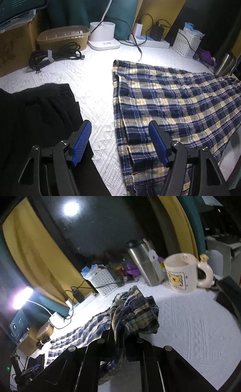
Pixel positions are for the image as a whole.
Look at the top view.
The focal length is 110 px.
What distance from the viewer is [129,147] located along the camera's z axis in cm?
12.9

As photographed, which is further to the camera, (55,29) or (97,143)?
(55,29)

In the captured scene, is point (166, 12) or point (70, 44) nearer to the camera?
point (70, 44)

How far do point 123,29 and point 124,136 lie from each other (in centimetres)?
36.7

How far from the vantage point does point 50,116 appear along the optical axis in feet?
0.41

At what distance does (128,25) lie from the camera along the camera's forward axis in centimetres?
32.1

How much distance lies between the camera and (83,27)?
273 millimetres

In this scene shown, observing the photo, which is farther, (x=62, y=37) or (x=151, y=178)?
(x=62, y=37)

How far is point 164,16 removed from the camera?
0.32 meters

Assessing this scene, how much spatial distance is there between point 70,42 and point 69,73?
0.338 ft

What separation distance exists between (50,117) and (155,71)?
236mm

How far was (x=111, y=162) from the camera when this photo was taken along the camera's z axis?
0.12 metres

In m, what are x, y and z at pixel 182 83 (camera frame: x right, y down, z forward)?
(0.163, -0.036, 0.240)

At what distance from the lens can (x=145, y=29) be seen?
1.233 feet

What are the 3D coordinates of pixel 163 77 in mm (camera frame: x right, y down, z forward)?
(105, -49, 237)

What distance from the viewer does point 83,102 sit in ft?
0.58

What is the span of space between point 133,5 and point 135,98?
11.74 inches
